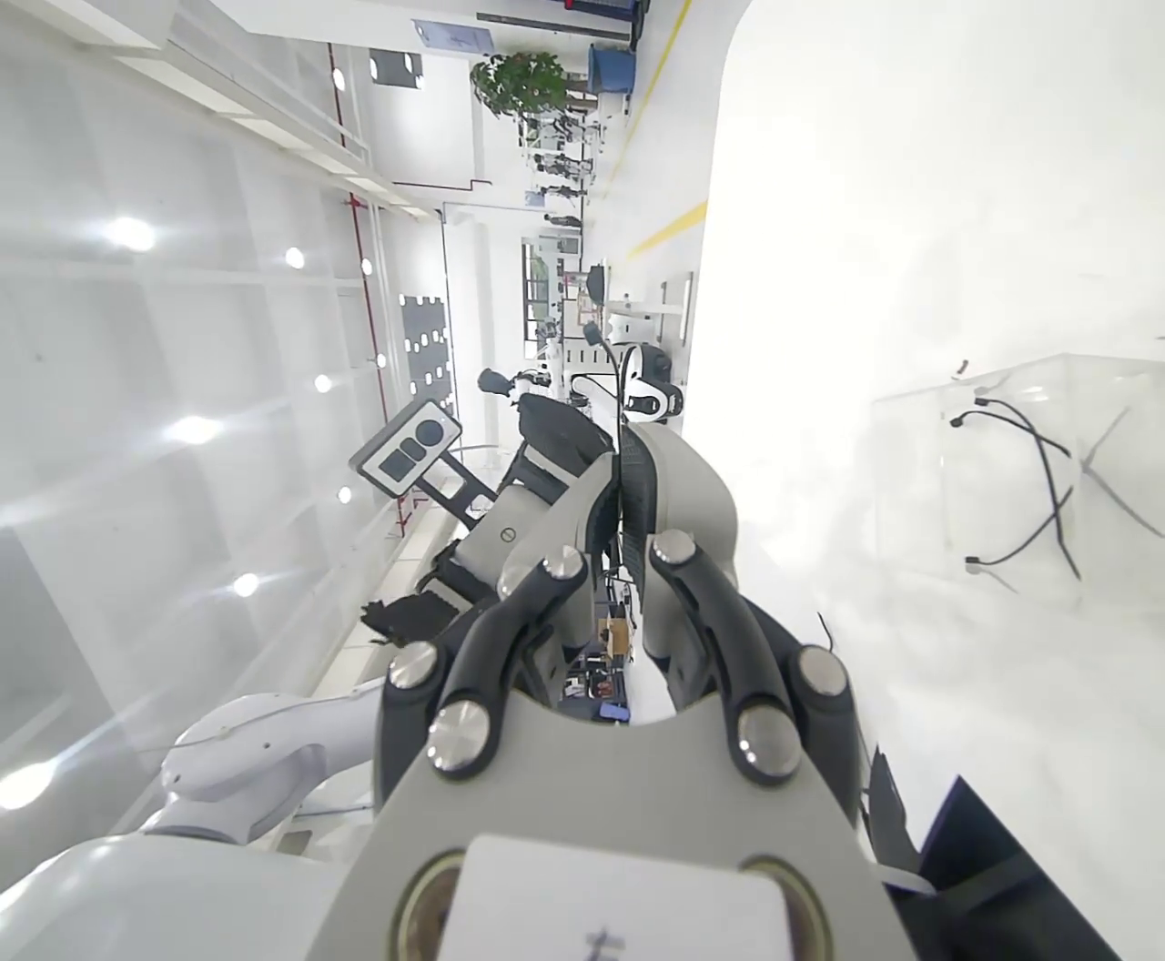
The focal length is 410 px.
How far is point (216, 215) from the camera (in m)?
4.185
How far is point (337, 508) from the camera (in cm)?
567.8
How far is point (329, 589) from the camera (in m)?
5.419
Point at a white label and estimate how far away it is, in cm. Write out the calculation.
Location: (528, 899)
Opposite edges: (454, 898), (783, 898)
Span in the image = 783 - 454 = 329 px
True span ~ 3.4 cm
Distance from the camera = focal length * true span / span in the image = 410 * 3.4 / 329 = 4.2 cm
